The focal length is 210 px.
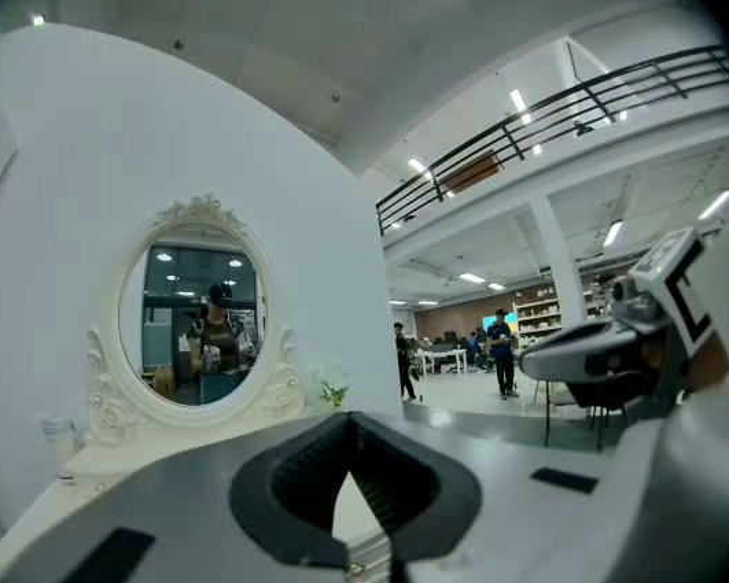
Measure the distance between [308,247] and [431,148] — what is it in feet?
15.669

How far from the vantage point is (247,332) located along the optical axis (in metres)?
0.599

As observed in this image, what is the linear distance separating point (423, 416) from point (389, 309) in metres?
2.353

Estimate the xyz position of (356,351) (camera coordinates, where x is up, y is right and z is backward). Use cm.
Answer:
(-25.9, -3.3, -85.9)

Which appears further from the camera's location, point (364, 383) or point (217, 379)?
point (364, 383)

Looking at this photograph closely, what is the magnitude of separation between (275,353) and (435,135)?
502.7cm

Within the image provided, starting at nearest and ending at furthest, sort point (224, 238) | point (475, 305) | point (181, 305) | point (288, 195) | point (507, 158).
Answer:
point (181, 305), point (224, 238), point (288, 195), point (507, 158), point (475, 305)

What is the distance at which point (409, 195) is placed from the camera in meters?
3.433

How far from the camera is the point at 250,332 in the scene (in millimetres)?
605

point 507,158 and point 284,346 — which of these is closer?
point 284,346

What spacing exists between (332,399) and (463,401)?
328.8cm

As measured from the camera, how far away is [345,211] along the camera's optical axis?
3.427 feet

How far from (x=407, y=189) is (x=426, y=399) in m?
3.870

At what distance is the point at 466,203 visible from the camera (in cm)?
244.6

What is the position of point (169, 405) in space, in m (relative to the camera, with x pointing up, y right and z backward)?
(-0.302, -0.523, -0.366)

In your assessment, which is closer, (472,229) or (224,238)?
(224,238)

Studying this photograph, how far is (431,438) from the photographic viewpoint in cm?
6.6

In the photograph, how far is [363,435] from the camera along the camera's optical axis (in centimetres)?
8.2

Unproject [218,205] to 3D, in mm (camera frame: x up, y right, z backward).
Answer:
(296, -468, -562)

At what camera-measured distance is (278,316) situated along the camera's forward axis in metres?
0.643

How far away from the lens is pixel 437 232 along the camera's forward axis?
286.8 centimetres

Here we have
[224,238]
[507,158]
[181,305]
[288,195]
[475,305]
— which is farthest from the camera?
[475,305]

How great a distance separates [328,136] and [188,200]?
17.435ft
